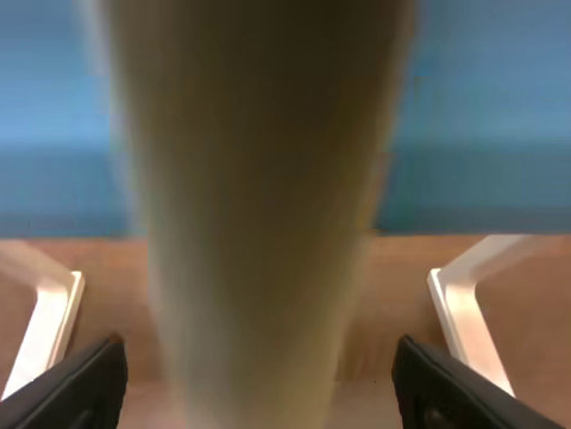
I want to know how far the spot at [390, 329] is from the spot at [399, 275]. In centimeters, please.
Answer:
Approximately 4.6 cm.
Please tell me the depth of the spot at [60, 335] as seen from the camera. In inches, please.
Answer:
Approximately 10.1 in.
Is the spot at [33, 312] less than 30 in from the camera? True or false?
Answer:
True.
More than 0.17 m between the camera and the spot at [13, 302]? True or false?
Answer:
True.
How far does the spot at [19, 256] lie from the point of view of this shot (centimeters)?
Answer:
Approximately 23.0 cm.
